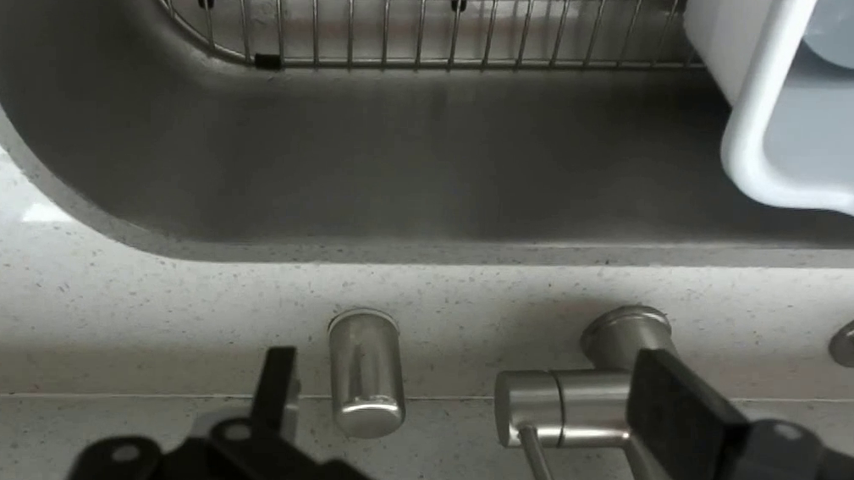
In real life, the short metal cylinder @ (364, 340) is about 78 mm long.
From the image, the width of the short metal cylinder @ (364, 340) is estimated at 41 mm.
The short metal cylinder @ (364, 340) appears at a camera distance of 371 mm.
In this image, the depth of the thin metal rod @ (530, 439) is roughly 336 mm.
